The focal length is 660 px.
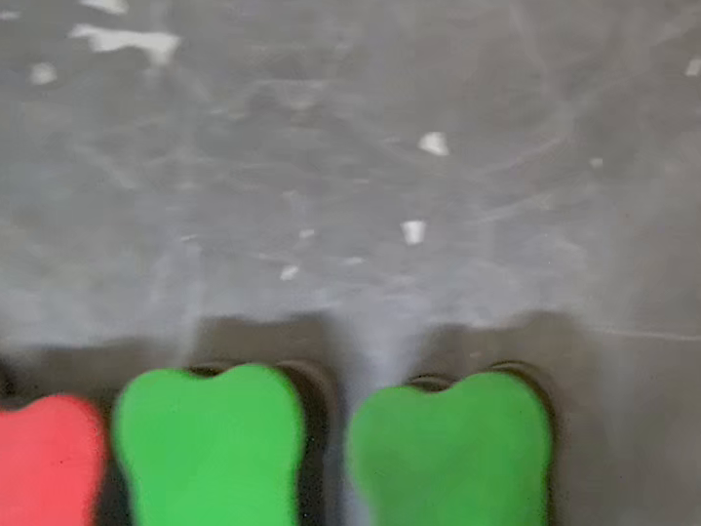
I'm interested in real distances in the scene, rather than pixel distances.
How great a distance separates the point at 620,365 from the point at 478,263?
3.7 cm

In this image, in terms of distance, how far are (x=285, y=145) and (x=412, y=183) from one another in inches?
1.18

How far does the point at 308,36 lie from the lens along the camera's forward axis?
162mm

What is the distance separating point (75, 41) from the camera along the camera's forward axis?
185 millimetres

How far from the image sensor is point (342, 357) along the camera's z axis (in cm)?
15.4

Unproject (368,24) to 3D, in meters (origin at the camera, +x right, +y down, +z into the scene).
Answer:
(0.006, -0.047, 0.156)

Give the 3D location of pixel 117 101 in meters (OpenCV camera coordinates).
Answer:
(-0.047, -0.032, 0.180)

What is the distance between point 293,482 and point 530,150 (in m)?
0.079

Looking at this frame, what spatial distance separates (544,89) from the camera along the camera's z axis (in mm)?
139

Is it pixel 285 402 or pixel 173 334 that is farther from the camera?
pixel 173 334

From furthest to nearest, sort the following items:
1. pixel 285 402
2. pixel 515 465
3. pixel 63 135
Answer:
pixel 63 135
pixel 285 402
pixel 515 465

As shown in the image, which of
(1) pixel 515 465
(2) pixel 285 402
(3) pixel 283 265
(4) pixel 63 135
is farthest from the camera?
(4) pixel 63 135

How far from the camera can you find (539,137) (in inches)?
5.45

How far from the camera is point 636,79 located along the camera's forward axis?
131mm

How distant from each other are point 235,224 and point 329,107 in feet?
0.106

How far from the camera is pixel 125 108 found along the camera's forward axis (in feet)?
0.587

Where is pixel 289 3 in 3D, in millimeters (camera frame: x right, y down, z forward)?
(-10, -52, 164)

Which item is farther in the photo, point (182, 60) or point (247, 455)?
point (182, 60)

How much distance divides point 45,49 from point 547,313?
0.127m

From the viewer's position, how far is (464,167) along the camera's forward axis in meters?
0.145

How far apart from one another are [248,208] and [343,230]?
2.3 centimetres

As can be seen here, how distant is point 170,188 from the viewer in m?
0.174

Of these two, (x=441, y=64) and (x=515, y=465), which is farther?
(x=441, y=64)
